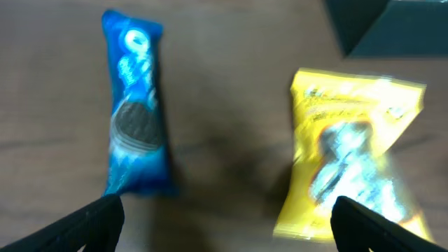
> how far left or right do the fingers have to go to be in line with the yellow sweet bag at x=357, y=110
Right 108 millimetres
> How far should the end effector advance along its axis to be level with the blue Oreo pack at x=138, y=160?
64 millimetres
> How much approach distance remains between the fingertips and the yellow sweet bag?
100 millimetres
> How far must the arm move sideways so the gripper is aligned with the blue Oreo pack?
Left 61 millimetres
